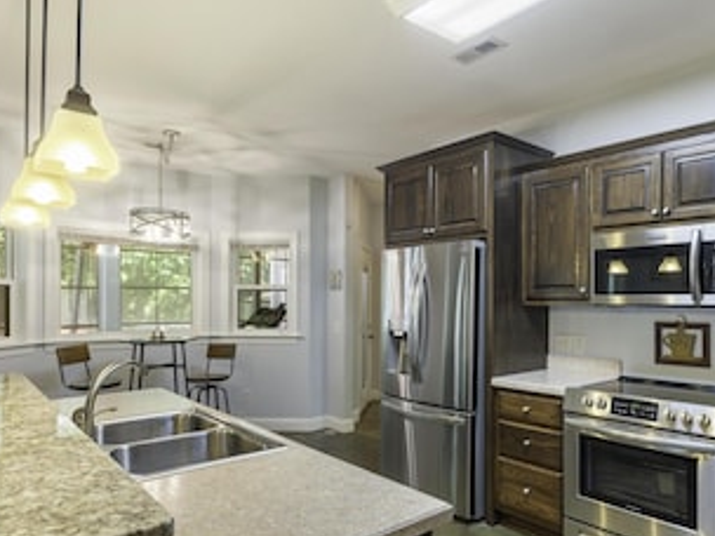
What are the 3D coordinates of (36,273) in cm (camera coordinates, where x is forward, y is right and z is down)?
(483, -257, 7)

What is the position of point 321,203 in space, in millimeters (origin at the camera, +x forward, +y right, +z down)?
(5747, -312, -646)

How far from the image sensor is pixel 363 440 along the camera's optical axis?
5.14 m

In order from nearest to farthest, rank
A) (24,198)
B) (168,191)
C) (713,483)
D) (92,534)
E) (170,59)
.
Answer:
(92,534) < (713,483) < (24,198) < (170,59) < (168,191)

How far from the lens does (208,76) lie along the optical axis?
327cm

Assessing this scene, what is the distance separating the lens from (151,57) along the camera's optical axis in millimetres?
3054

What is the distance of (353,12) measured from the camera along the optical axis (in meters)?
2.47

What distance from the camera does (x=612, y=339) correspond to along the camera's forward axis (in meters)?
3.11

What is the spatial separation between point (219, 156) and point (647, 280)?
3.72m

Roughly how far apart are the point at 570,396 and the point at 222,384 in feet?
13.0

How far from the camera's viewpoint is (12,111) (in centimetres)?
411

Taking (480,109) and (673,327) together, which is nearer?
(673,327)

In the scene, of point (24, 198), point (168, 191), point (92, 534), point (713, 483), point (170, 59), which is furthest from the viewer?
point (168, 191)

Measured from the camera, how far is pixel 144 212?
14.3 feet

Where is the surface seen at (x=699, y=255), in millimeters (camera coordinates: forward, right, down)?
(2445, 1657, -59)

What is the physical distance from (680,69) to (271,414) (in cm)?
466

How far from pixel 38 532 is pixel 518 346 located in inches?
116

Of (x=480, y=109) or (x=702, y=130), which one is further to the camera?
(x=480, y=109)

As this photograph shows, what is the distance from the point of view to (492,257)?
3218mm

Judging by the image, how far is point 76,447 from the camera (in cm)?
121

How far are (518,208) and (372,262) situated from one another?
3493mm

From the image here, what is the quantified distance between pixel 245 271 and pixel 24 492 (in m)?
4.99

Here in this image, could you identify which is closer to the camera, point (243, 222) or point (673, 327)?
point (673, 327)
